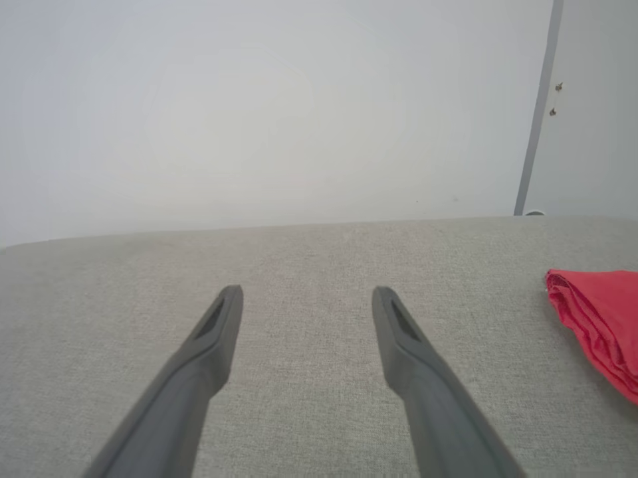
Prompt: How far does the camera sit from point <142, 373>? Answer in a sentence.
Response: The range from the camera to point <142, 373> is 25cm.

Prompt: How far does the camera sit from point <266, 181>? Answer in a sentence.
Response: The range from the camera to point <266, 181> is 62cm.

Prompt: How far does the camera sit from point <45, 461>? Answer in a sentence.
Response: The range from the camera to point <45, 461> is 20cm.

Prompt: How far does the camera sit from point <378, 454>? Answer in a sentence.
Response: The range from the camera to point <378, 454> is 19cm.

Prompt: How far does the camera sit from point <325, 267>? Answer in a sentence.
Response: The range from the camera to point <325, 267> is 35cm.

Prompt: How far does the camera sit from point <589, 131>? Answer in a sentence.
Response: The range from the camera to point <589, 131> is 53cm.

